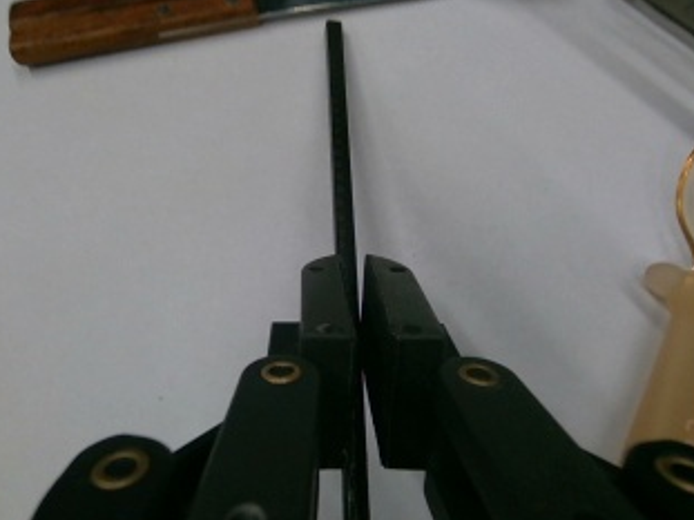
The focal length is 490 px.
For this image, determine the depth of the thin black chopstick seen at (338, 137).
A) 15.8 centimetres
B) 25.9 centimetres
A
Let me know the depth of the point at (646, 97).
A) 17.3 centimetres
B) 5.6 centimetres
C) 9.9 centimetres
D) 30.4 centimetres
A
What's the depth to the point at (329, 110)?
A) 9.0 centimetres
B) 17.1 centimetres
B
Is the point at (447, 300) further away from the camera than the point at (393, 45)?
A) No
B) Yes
A
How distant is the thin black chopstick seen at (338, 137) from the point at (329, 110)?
1.9 centimetres
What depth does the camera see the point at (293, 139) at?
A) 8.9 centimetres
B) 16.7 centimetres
B
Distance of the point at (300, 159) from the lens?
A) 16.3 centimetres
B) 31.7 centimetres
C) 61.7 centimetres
A
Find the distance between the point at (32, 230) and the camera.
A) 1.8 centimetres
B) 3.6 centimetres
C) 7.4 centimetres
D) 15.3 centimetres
D
